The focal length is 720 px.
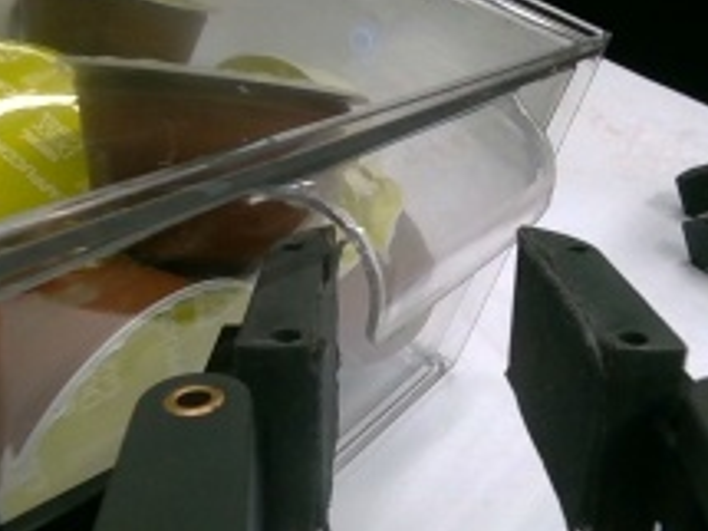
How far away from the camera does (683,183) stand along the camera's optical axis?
0.362 meters

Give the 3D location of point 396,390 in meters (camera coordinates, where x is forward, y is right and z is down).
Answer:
(0.214, 0.013, 0.037)

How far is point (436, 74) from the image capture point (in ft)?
0.595

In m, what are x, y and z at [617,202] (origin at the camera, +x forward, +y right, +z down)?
(0.367, 0.136, -0.032)

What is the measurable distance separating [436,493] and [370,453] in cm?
2.0

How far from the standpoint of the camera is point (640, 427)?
0.075 m

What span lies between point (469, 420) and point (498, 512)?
31 mm

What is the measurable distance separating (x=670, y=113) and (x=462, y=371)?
36.2cm

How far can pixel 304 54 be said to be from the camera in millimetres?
210

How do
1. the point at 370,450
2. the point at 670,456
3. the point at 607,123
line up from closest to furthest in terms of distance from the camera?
1. the point at 670,456
2. the point at 370,450
3. the point at 607,123

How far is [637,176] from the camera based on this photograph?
40.0cm

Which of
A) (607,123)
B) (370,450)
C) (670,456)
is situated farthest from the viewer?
(607,123)

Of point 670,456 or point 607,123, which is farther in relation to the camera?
point 607,123

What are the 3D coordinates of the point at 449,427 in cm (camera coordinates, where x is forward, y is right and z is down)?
(21.1, 2.8, 4.7)

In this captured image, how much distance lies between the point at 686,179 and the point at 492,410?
0.207 metres

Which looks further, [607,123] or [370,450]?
[607,123]

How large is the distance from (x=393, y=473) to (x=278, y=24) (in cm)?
13.4

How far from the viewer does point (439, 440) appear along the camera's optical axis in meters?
0.206

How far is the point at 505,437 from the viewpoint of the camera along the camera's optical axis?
0.702 feet

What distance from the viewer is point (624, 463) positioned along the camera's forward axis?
77 mm

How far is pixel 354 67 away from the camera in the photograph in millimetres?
199

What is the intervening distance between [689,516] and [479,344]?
0.574 ft
